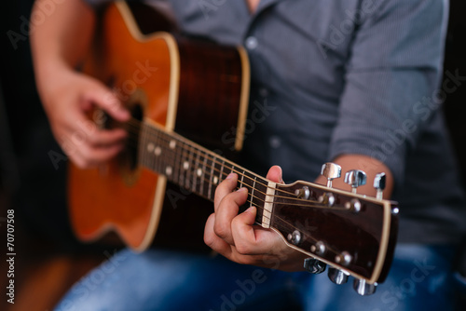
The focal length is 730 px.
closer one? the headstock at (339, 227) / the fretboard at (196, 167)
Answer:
The headstock.
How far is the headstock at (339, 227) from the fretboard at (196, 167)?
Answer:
28.9 cm.
